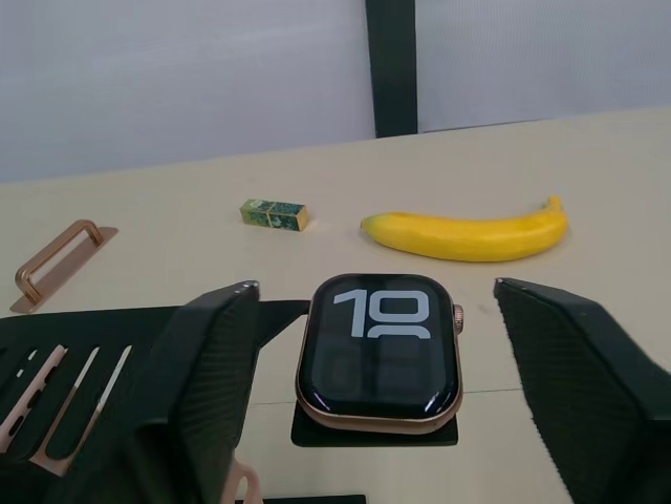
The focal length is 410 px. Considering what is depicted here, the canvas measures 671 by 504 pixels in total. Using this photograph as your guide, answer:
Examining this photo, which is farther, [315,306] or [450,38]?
[450,38]

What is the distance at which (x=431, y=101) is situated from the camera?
0.692 m

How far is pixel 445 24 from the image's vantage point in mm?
621

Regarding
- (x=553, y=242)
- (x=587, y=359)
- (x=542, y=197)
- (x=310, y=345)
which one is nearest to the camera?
(x=587, y=359)

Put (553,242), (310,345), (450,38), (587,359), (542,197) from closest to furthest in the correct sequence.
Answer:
(587,359) → (310,345) → (553,242) → (542,197) → (450,38)

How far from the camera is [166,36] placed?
65.0cm

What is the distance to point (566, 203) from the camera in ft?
1.333

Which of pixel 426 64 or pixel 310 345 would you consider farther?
pixel 426 64

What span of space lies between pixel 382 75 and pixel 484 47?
0.162 metres

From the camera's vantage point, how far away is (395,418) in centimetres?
8.7

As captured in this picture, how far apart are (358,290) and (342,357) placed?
0.074ft

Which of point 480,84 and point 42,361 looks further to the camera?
point 480,84

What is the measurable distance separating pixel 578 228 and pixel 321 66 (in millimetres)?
474

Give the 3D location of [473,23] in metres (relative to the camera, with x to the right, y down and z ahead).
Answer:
(0.211, -0.336, 0.617)

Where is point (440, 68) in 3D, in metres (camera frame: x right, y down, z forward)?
(0.172, -0.285, 0.660)

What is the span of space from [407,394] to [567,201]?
39.3cm

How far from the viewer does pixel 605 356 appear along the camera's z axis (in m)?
0.065

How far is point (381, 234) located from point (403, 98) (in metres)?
0.389

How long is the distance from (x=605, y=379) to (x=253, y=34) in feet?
2.303

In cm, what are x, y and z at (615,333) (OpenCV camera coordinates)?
(4.8, 1.5, 6.9)

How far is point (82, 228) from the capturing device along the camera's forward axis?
45.6 cm

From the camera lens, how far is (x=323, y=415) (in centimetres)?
9.0

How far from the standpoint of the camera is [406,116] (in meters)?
0.700
